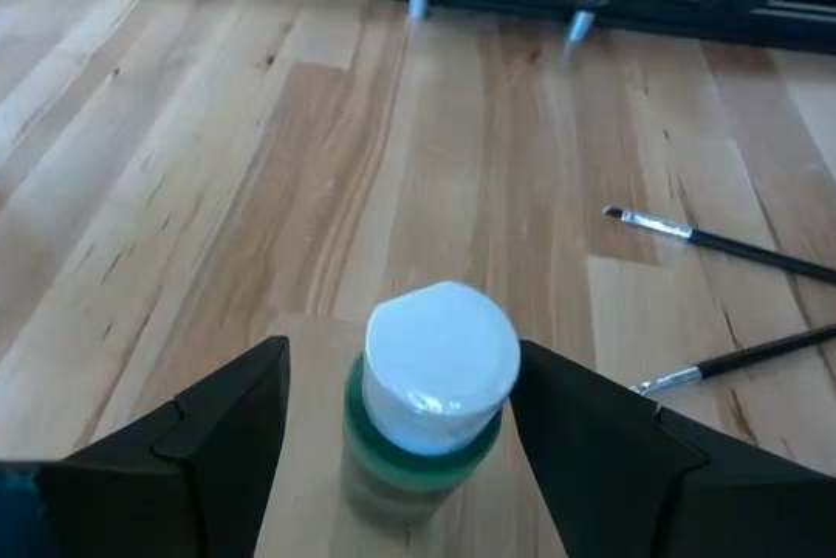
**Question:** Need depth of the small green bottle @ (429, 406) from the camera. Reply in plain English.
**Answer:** 8.0 centimeters, roughly.

